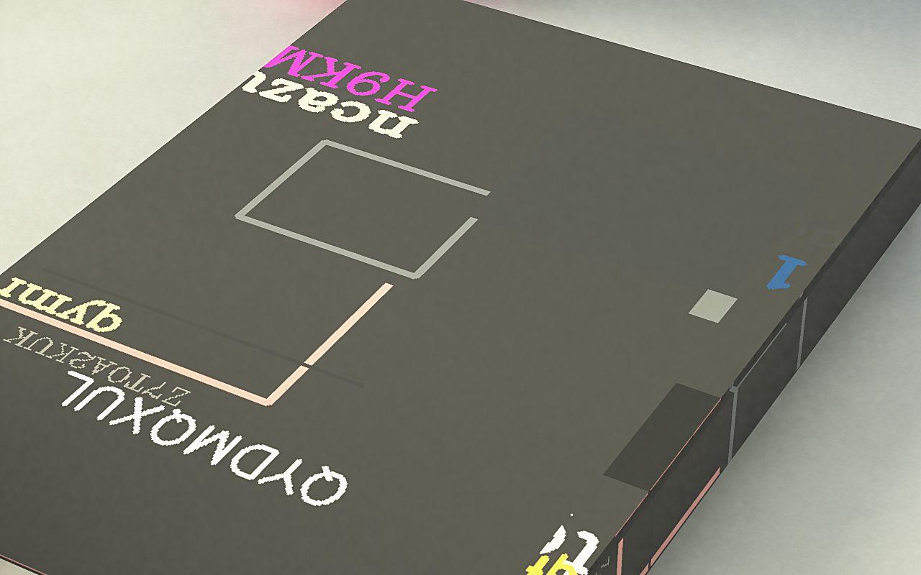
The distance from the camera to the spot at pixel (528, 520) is 39.8cm.
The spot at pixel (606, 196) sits 48.0cm from the camera.
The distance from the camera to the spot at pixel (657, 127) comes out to 50.1cm.
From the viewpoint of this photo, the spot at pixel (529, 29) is 53.6cm away.
